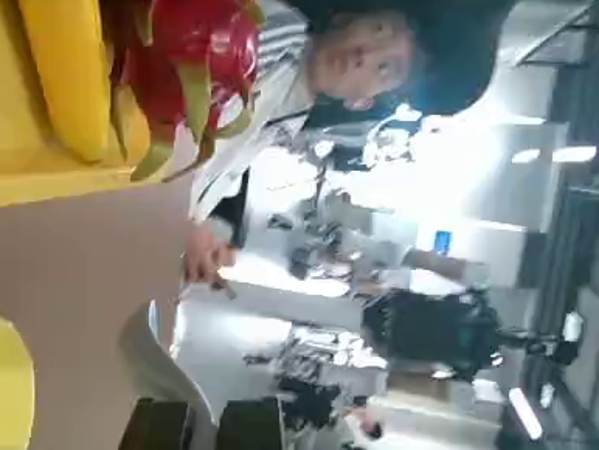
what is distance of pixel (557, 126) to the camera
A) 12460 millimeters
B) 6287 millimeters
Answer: B
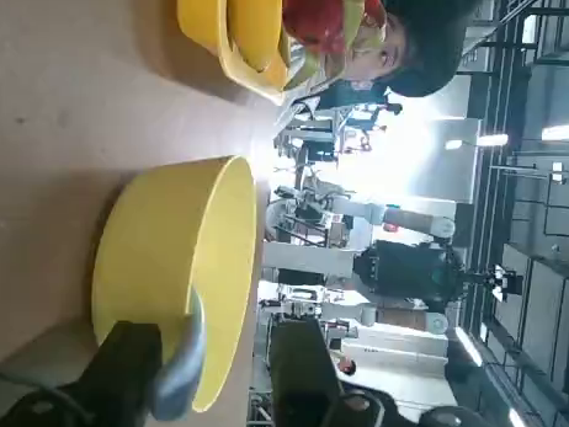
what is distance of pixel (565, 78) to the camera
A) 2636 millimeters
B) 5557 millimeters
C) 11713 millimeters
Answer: B
